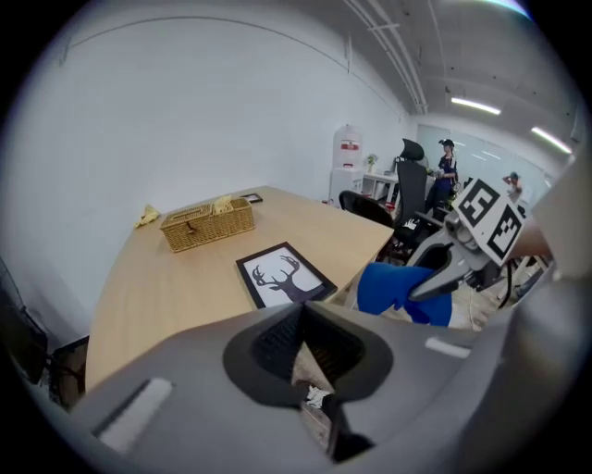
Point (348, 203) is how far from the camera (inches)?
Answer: I'd say 36.0 inches.
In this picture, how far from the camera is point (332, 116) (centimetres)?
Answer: 119.3 centimetres, roughly.
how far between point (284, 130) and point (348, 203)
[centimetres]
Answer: Close to 79.9 centimetres.
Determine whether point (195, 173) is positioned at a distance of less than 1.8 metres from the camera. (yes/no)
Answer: yes
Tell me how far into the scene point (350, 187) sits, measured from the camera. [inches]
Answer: It's roughly 55.8 inches from the lens.
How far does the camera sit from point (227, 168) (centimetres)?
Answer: Somewhere near 86.7 centimetres.
